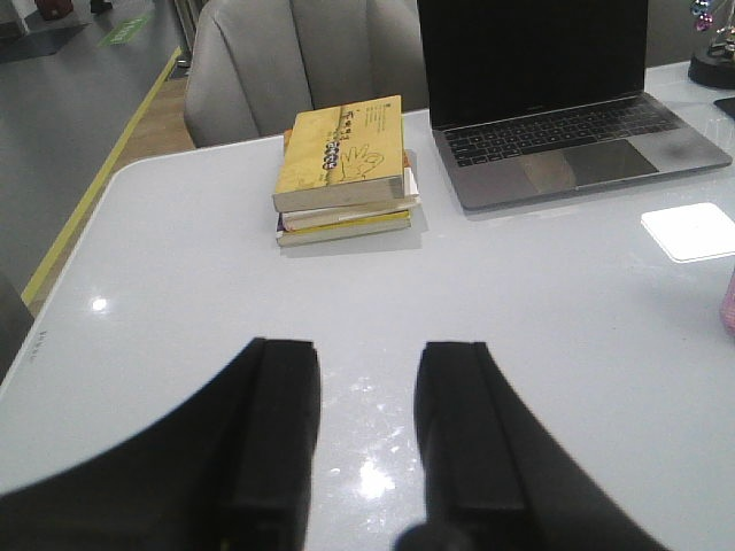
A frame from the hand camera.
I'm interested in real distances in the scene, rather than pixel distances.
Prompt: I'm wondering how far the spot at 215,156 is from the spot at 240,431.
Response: 811 mm

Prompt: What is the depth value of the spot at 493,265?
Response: 563 mm

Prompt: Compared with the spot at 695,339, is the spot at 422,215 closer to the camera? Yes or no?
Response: no

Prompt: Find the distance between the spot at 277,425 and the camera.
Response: 88 mm

